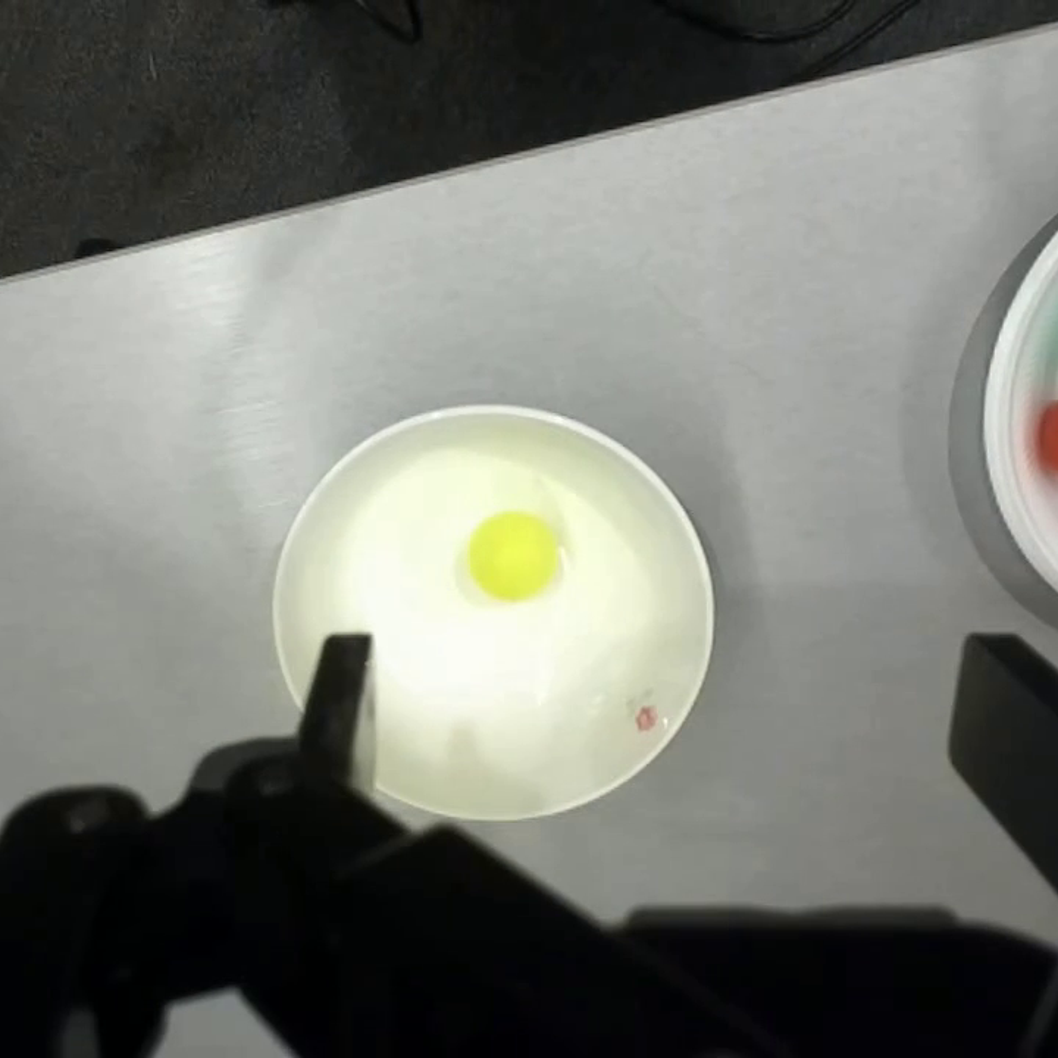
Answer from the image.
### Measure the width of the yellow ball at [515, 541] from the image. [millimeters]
About 38 mm.

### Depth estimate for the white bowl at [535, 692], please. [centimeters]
About 49.3 cm.

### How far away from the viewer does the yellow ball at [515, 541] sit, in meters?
About 0.464 m.

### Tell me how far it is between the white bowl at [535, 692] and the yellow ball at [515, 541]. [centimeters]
About 7.6 cm.

